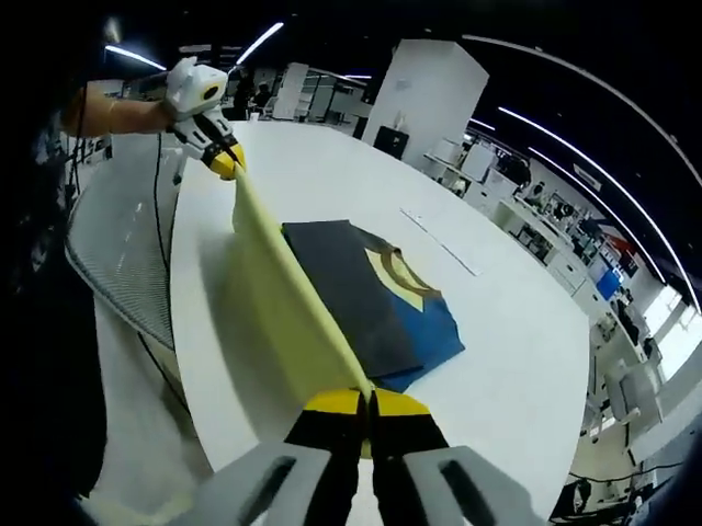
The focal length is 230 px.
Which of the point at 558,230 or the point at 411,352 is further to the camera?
the point at 558,230

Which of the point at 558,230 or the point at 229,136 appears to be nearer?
the point at 229,136

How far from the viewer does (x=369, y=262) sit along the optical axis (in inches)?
15.40

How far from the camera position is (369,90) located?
102.67 inches

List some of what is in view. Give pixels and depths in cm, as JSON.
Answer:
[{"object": "strip", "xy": [439, 241], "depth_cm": 56.6}, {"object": "garment", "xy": [351, 290], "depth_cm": 32.6}]

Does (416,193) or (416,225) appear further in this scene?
(416,193)

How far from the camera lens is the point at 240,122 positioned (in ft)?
3.925

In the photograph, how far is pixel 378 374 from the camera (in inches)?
9.50

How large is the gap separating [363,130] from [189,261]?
3480 millimetres

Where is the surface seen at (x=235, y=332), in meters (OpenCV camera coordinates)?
(-0.143, 0.057, 0.227)

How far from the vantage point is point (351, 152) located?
1.055m

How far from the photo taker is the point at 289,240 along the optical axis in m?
0.360

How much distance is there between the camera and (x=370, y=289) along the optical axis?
1.117ft

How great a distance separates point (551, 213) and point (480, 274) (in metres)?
5.679

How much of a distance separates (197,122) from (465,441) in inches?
21.06

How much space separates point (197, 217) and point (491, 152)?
258.6 cm

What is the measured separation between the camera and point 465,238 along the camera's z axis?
2.156ft

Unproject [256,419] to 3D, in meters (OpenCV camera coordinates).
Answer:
(-0.099, 0.128, 0.170)
